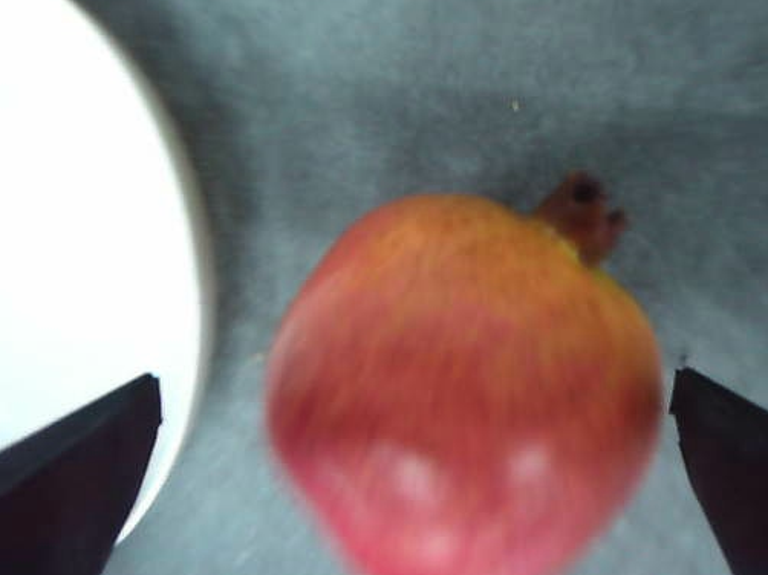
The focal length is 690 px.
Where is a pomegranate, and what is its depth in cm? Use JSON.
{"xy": [465, 390], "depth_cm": 10.6}
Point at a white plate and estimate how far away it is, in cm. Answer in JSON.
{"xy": [37, 248], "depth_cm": 22.9}
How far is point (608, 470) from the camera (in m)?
0.11
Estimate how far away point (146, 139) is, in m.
0.19
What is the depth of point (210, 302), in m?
0.19
